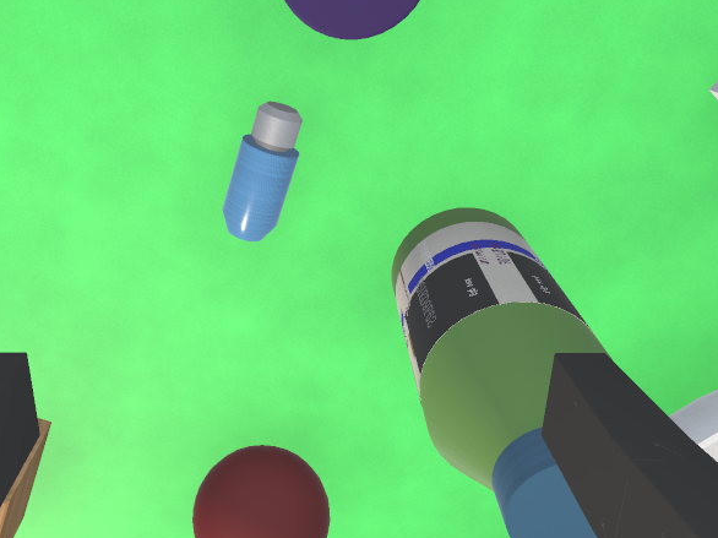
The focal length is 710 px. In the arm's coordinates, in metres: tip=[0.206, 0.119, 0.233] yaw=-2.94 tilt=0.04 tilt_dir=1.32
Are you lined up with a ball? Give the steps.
Ball: at (261, 517)
Going straight down, the gripper lands at: (300, 152)
Error right in the image ~ -0.013 m
Error up in the image ~ -0.128 m
Image right, in the arm's axes = (cos(yaw), sin(yaw)) = (cos(-2.94), sin(-2.94)) = (-0.980, -0.200)
Image up, in the arm's axes = (-sin(yaw), cos(yaw)) = (0.200, -0.980)
Move = error right * image right + error up * image up = -0.013 * (-0.980, -0.200) + (-0.128) * (0.200, -0.980) = (-0.013, 0.128) m
Target = tip + move = (0.206, 0.119) + (-0.013, 0.128) = (0.193, 0.247) m
Distance to move = sqrt((-0.013)**2 + 0.128**2) = 0.129 m
Lined up (within 0.02 m)? 0.129 >= 0.02, so no
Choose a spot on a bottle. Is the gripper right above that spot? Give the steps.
Bottle: at (493, 368)
Going straight down, the gripper lands at: (300, 152)
Error right in the image ~ 0.050 m
Error up in the image ~ -0.029 m
Image right, in the arm's axes = (cos(yaw), sin(yaw)) = (cos(-2.94), sin(-2.94)) = (-0.980, -0.200)
Image up, in the arm's axes = (-sin(yaw), cos(yaw)) = (0.200, -0.980)
Move = error right * image right + error up * image up = 0.050 * (-0.980, -0.200) + (-0.029) * (0.200, -0.980) = (-0.055, 0.018) m
Target = tip + move = (0.206, 0.119) + (-0.055, 0.018) = (0.151, 0.137) m
Distance to move = sqrt((-0.055)**2 + 0.018**2) = 0.058 m
Lined up (within 0.02 m)? 0.058 >= 0.02, so no
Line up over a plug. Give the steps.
Plug: at (262, 172)
Going straight down, the gripper lands at: (300, 152)
Error right in the image ~ -0.013 m
Error up in the image ~ -0.002 m
Image right, in the arm's axes = (cos(yaw), sin(yaw)) = (cos(-2.94), sin(-2.94)) = (-0.980, -0.200)
Image up, in the arm's axes = (-sin(yaw), cos(yaw)) = (0.200, -0.980)
Move = error right * image right + error up * image up = -0.013 * (-0.980, -0.200) + (-0.002) * (0.200, -0.980) = (0.012, 0.005) m
Target = tip + move = (0.206, 0.119) + (0.012, 0.005) = (0.218, 0.124) m
Distance to move = sqrt(0.012**2 + 0.005**2) = 0.013 m
Already lined up (within 0.02 m)? 0.013 < 0.02, so yes
